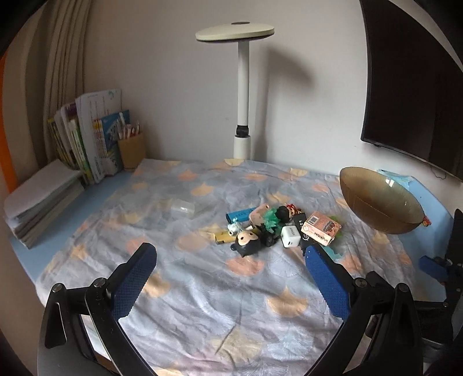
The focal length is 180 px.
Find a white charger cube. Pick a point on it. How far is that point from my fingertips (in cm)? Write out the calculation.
Where the fingertips would meet: pixel (228, 238), depth ≈ 13.1 cm
White charger cube: pixel (290, 236), depth ≈ 27.1 cm
Ahead = object depth − fingertip depth = 27.1 − 13.1 = 14.0 cm
Right of the fingertips ≈ 10.0 cm
Down from the fingertips ≈ 3.7 cm
Straight-line distance = √(ahead² + right² + down²) = √(14.0² + 10.0² + 3.7²) = 17.6 cm
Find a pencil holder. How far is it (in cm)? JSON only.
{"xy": [132, 150], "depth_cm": 51.9}
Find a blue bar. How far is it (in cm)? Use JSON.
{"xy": [239, 215], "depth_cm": 34.4}
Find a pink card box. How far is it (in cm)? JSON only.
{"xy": [320, 228], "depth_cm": 25.6}
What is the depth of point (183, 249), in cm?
27.8
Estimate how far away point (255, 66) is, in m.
0.411
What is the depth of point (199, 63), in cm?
42.7
